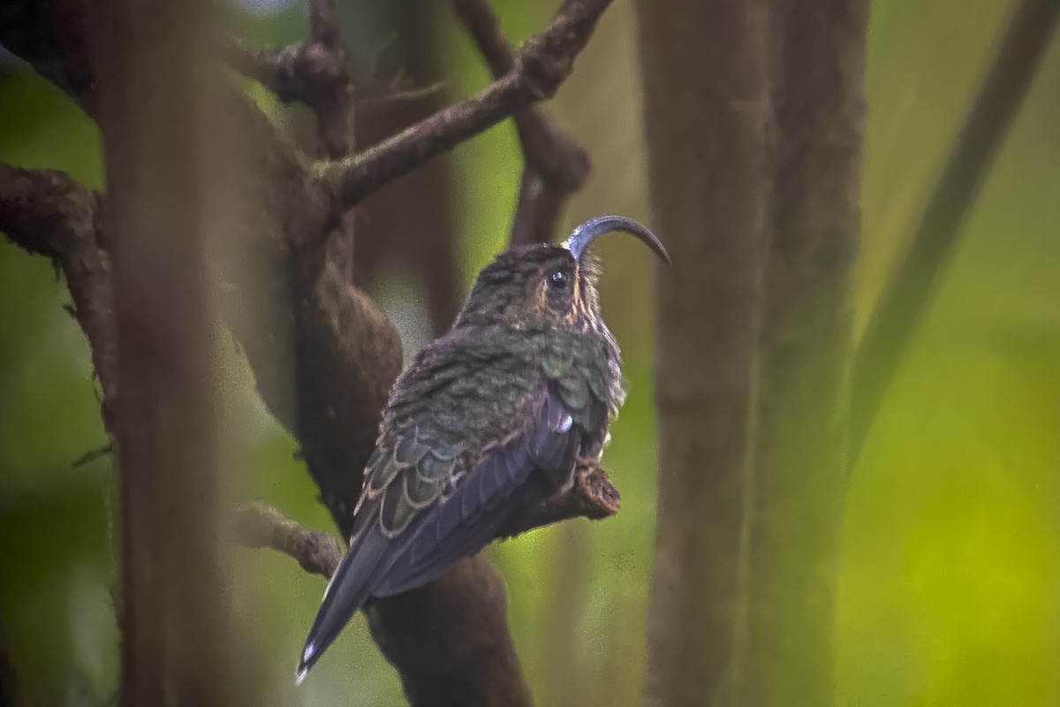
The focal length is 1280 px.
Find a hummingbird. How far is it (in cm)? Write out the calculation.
Position in the image: (484, 423)
Opposite edges: (300, 680), (631, 219)
Size in pixels = sqrt((631 - 300)^2 + (680 - 219)^2) = 568 px
True size: about 11.0 cm
Depth = focal length * true size / size in pixels = 1280 * 11.0 / 568 = 24.8 cm
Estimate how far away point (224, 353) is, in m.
0.255
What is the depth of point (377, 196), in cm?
25.5
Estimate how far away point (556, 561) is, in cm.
25.3
